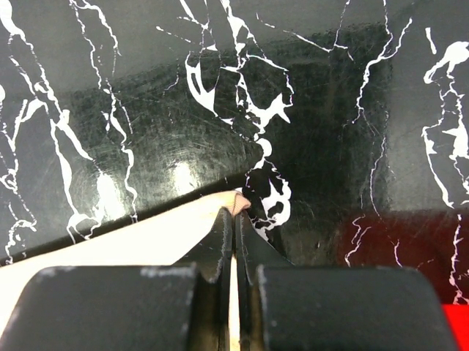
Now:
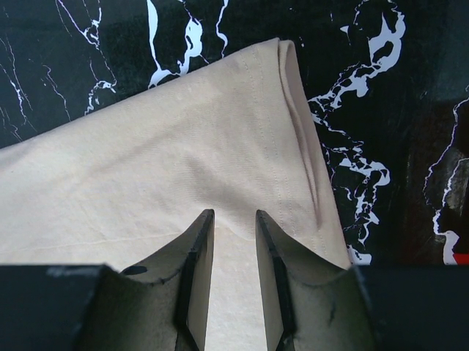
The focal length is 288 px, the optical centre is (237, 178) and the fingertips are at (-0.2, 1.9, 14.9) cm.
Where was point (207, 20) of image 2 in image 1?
[116, 176]
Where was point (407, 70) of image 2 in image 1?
[299, 225]
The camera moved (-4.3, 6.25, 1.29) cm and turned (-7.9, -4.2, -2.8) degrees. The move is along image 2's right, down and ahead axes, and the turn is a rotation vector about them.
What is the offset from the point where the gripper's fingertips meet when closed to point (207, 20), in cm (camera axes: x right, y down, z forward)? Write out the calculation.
In image 1: (116, 176)
Lens distortion: small
Corrected for the turn = (116, 176) rotated by (7.9, 4.2, 2.8) degrees = (140, 131)
Parallax in y = 131 - 20 = 111 px
Pixels from centre = 131 - 178 = -47 px
Depth = (focal length * move down - pixels from centre * move ahead) / parallax = (288 * 6.25 - (-47) * 1.29) / 111 = (1800 - (-60.63)) / 111 = 1860.63 / 111 = 16.8 cm
Right of the camera = (x - centre x) * depth / focal length = (207 - 237) * 16.8 / 288 = -1.8 cm
Down from the camera = (y - centre y) * depth / focal length = (20 - 178) * 16.8 / 288 = -9.2 cm
From the fingertips = (right, down, depth) - fingertips = (-1.8, -9.2, 16.8) - (-0.2, 1.9, 14.9) = (-1.6, -11.1, 1.9) cm
Between the fingers? no
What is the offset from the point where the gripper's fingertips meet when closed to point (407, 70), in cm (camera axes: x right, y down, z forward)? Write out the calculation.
In image 1: (299, 225)
Lens distortion: small
Corrected for the turn = (299, 225) rotated by (7.9, 4.2, 2.8) degrees = (319, 189)
Parallax in y = 189 - 70 = 119 px
Pixels from centre = 189 - 178 = 11 px
Depth = (focal length * move down - pixels from centre * move ahead) / parallax = (288 * 6.25 - 11 * 1.29) / 119 = (1800 - 14.19) / 119 = 1785.81 / 119 = 15.0 cm
Right of the camera: about 9.0 cm
Down from the camera: about -5.7 cm
From the fingertips = (right, down, depth) - fingertips = (9.0, -5.7, 15.0) - (-0.2, 1.9, 14.9) = (9.2, -7.6, 0.1) cm
Between the fingers? no
